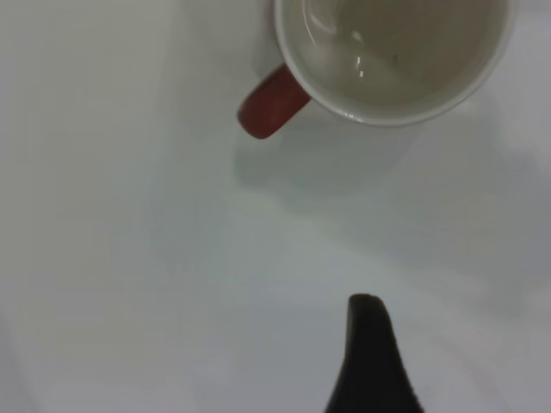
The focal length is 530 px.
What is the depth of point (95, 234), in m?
0.34
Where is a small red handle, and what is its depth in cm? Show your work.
Location: (271, 103)
Opposite edges: (256, 87), (287, 121)
Span in the image = sqrt((287 - 256)**2 + (121 - 87)**2) = 46 px
Physical span ~ 2.0 cm
Distance = focal length * physical span / span in the image = 530 * 2.0 / 46 = 23.0 cm
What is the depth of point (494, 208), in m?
0.30
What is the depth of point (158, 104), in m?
0.30
